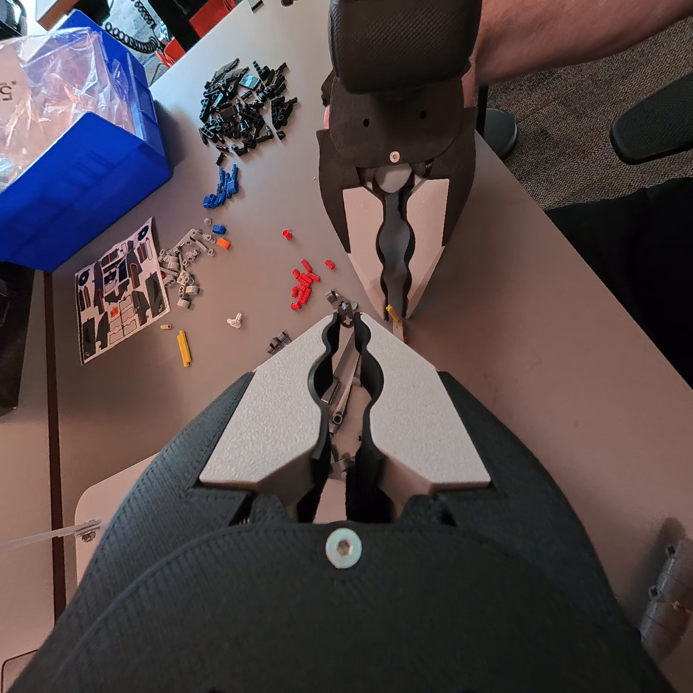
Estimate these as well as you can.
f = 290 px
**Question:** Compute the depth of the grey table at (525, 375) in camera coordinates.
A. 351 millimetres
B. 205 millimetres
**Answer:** B. 205 millimetres

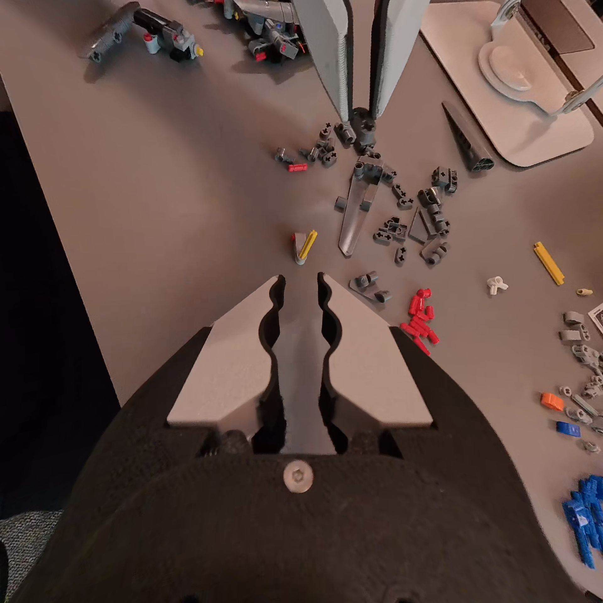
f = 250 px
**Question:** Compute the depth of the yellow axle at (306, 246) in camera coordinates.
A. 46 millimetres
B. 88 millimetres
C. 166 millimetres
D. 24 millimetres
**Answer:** C. 166 millimetres

